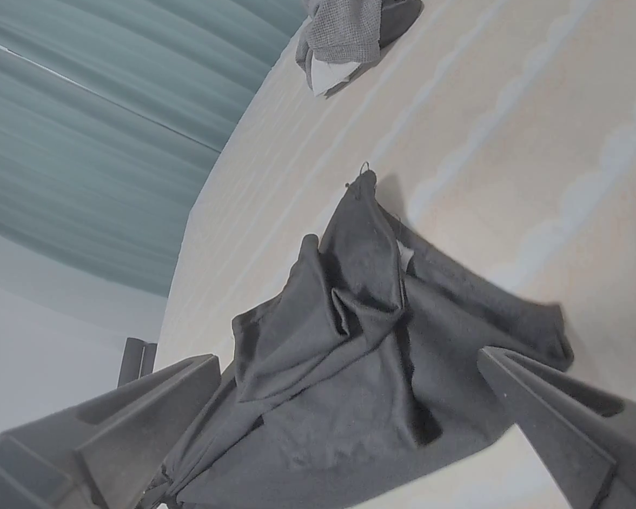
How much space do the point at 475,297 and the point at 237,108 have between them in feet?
5.477

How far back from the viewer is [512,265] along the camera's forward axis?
11.1 cm

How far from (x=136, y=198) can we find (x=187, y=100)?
0.808 m

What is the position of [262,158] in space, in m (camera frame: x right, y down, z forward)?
(-0.112, -0.188, 0.534)

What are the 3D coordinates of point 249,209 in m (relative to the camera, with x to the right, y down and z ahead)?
(-0.121, -0.076, 0.481)

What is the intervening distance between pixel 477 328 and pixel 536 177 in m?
0.077

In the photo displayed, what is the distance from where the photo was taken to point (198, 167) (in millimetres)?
1682

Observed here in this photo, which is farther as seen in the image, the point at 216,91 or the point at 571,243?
the point at 216,91

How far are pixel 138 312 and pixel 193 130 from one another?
5.695 feet

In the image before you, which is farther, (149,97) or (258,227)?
(149,97)

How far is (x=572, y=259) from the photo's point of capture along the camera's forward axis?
0.288 feet

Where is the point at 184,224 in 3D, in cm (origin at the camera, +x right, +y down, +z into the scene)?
(-99.5, -20.6, 199.0)

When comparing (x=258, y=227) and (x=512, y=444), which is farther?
(x=258, y=227)

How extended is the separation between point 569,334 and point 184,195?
6.732 ft

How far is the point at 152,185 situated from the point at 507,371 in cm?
206.9

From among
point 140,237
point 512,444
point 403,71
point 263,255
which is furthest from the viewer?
point 140,237

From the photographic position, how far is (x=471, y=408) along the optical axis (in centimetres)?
10.1

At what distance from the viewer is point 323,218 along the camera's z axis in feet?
0.858

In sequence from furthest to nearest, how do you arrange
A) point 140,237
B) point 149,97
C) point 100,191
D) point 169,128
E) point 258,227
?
1. point 140,237
2. point 100,191
3. point 169,128
4. point 149,97
5. point 258,227

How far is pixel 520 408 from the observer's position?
0.063 metres

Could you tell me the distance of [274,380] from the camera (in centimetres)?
21.2

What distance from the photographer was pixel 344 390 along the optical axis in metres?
0.168

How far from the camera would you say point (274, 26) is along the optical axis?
3.793ft
